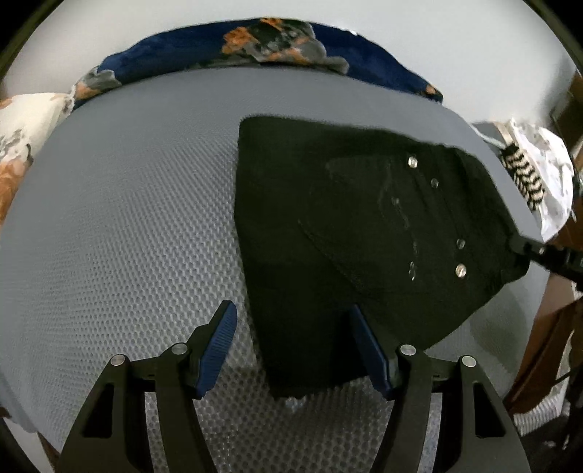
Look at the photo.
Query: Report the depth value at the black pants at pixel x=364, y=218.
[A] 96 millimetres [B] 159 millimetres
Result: [B]
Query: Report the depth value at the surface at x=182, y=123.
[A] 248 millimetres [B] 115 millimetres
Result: [A]
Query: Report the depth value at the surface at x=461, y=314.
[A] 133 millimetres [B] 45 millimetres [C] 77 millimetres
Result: [A]
